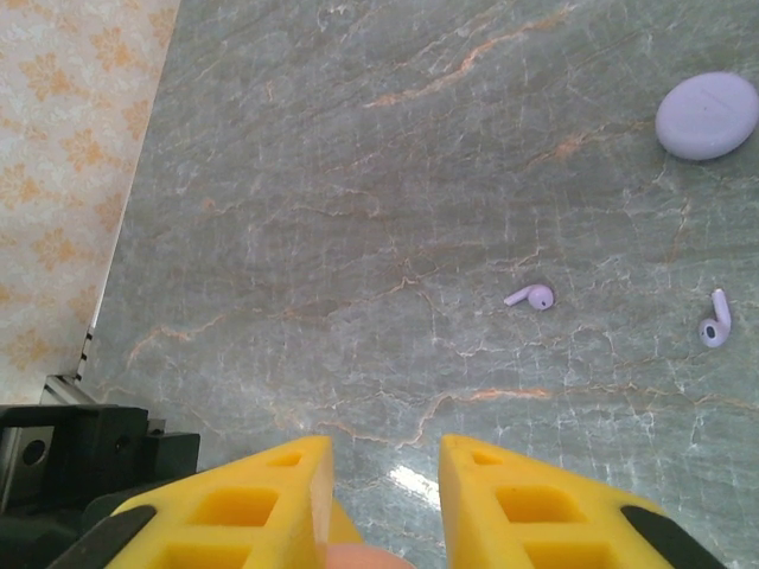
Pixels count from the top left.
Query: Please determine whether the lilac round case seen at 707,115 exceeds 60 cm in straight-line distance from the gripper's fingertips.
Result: no
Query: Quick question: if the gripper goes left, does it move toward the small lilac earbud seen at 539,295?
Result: no
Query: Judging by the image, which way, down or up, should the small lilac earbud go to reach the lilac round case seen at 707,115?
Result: up
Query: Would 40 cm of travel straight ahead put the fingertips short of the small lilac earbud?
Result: no
